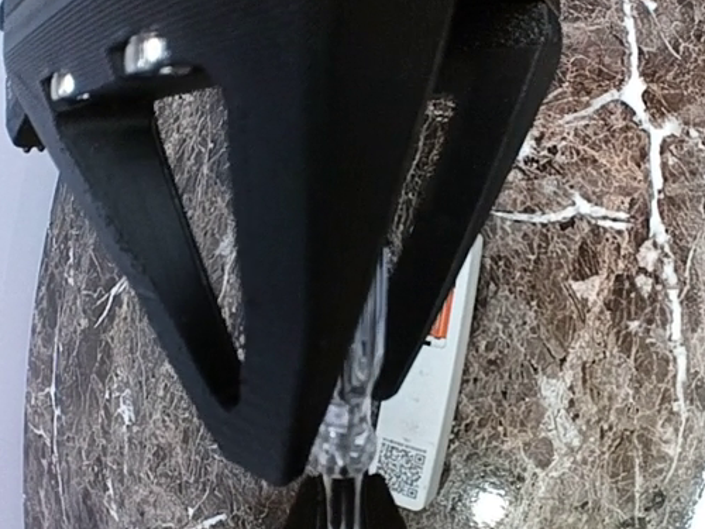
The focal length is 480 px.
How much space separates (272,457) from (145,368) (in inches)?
14.04

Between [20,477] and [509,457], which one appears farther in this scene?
[20,477]

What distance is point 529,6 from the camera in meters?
0.066

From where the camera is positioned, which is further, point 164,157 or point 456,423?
point 456,423

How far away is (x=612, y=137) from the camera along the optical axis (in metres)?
0.216

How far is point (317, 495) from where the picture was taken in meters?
0.083

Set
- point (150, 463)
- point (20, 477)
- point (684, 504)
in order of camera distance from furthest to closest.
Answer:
point (20, 477) > point (150, 463) > point (684, 504)

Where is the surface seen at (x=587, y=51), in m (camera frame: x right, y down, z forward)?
(0.129, -0.114, 0.225)

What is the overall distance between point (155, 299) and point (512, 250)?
0.206 metres

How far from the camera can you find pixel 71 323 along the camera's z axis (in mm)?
458

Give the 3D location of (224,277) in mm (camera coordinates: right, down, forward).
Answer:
(-92, 10, 340)

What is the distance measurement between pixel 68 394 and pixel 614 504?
0.505m

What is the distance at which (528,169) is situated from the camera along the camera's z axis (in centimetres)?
23.8

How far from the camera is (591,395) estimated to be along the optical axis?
21.1cm

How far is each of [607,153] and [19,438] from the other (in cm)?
74.3

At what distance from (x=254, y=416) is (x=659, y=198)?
0.219 m

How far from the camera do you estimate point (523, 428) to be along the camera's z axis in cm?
22.6

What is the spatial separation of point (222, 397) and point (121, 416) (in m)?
0.393

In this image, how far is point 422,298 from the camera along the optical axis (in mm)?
89

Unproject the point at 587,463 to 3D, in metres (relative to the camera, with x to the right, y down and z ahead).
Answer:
(0.116, 0.099, 0.207)

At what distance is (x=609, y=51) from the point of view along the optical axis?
218 mm

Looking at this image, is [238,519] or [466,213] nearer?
[466,213]

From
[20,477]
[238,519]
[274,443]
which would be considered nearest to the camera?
[274,443]
